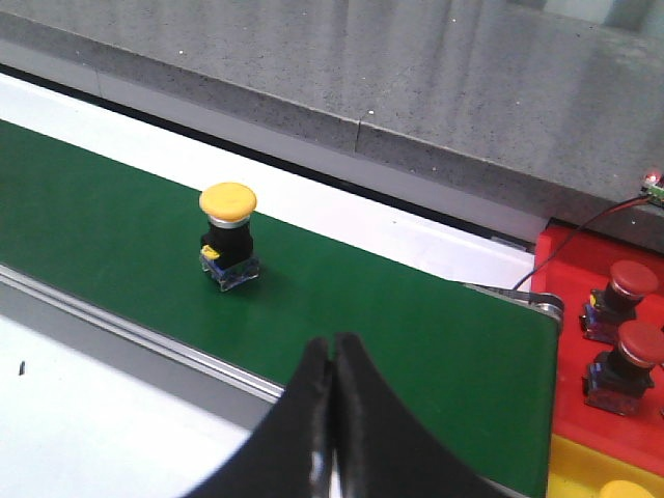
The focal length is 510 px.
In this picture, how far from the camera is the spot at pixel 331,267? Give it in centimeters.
The spot at pixel 331,267 sits about 40.5 centimeters away.
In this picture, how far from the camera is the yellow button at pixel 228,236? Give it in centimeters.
The yellow button at pixel 228,236 sits about 35.0 centimeters away.
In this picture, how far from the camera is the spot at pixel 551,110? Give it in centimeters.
The spot at pixel 551,110 sits about 62.2 centimeters away.
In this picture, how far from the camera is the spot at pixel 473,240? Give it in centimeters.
The spot at pixel 473,240 sits about 56.5 centimeters away.
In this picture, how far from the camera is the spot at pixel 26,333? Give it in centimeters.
The spot at pixel 26,333 sits about 41.1 centimeters away.
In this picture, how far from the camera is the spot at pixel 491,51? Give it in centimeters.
The spot at pixel 491,51 sits about 75.2 centimeters away.
